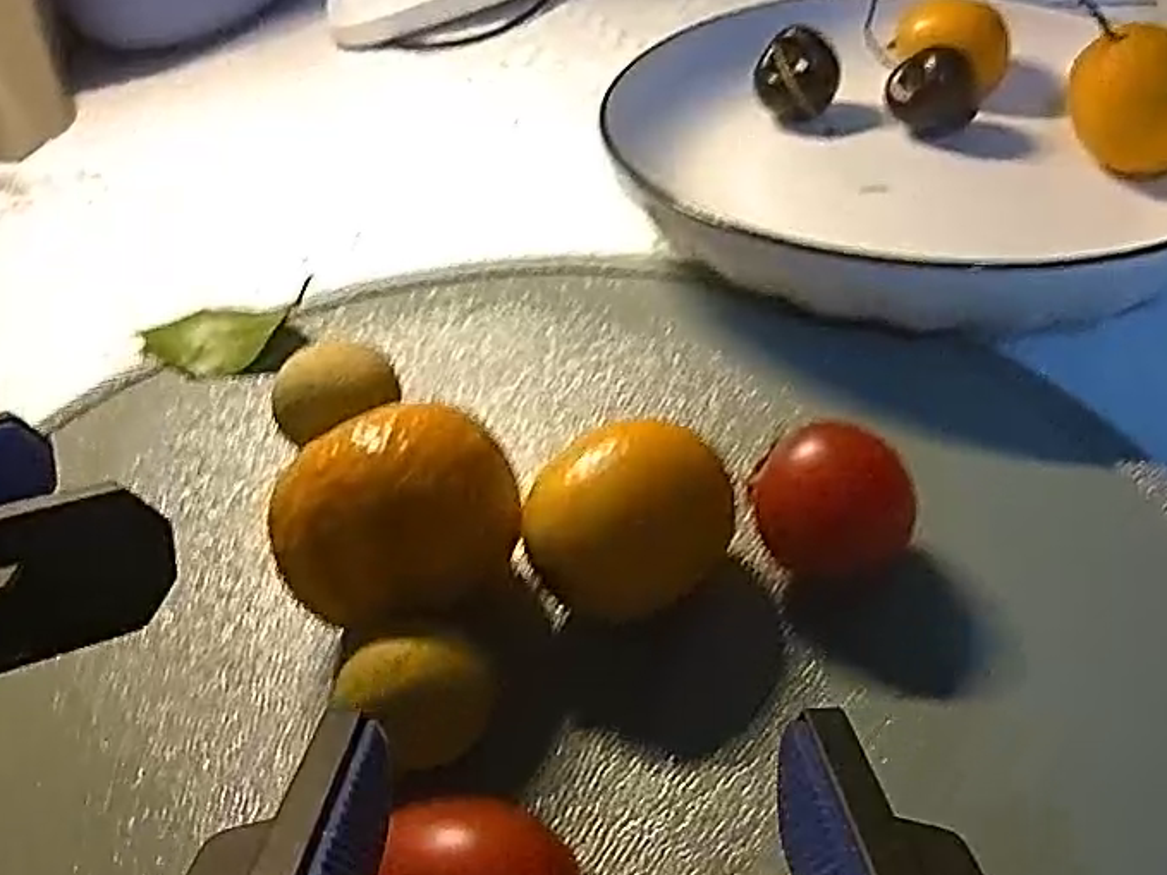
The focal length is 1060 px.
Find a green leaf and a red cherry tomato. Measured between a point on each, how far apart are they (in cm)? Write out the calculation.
Green leaf: at (210, 346), depth: about 26.7 cm
Red cherry tomato: at (830, 501), depth: about 16.6 cm
Gap across the image: about 14.2 cm
Depth gap = 26.7 - 16.6 = 10.1 cm
Distance = sqrt(gap across the image^2 + depth gap^2) = sqrt(14.2^2 + 10.1^2) = 17.4 cm
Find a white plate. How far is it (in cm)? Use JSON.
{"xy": [992, 229], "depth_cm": 24.5}
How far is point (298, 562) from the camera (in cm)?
16.8
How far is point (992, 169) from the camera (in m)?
0.265
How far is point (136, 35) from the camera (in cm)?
44.5
